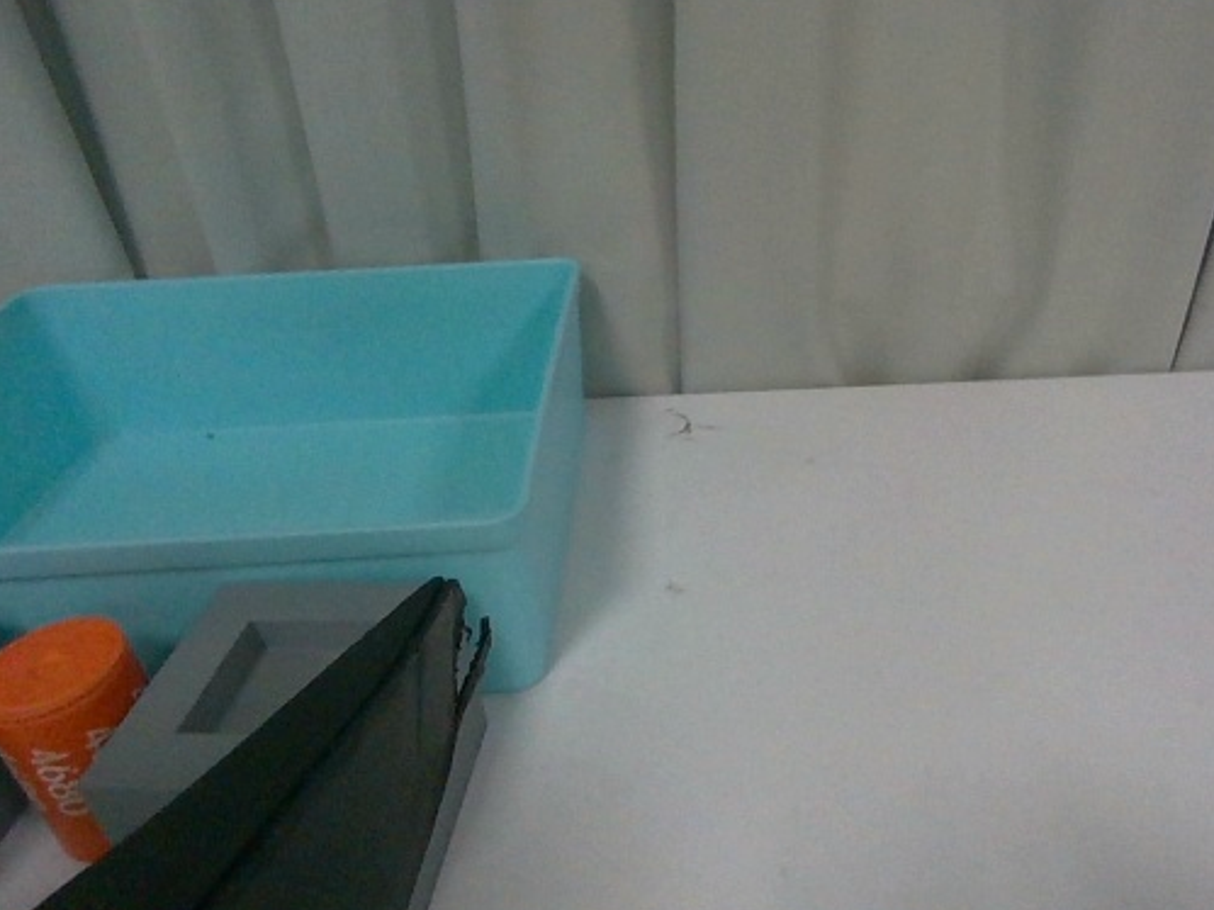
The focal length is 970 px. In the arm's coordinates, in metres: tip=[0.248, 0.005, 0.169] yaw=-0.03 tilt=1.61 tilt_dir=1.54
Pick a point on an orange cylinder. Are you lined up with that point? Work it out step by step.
Orange cylinder: at (59, 687)
Going straight down, the gripper lands: below the picture
Error right in the picture ≈ -0.244 m
Error up in the picture ≈ 0.159 m
Picture right, in the arm's axes = (cos(yaw), sin(yaw)) = (cos(-0.03), sin(-0.03)) = (1.000, -0.030)
Picture up, in the arm's axes = (-sin(yaw), cos(yaw)) = (0.030, 1.000)
Move = error right × picture right + error up × picture up = -0.244 × (1.000, -0.030) + 0.159 × (0.030, 1.000) = (-0.239, 0.166) m
New position = tip + move = (0.248, 0.005) + (-0.239, 0.166) = (0.009, 0.171) m
Length of the move = √((-0.239)² + 0.166²) = 0.291 m
Lined up (within 0.02 m)? 0.291 ≥ 0.02, so no
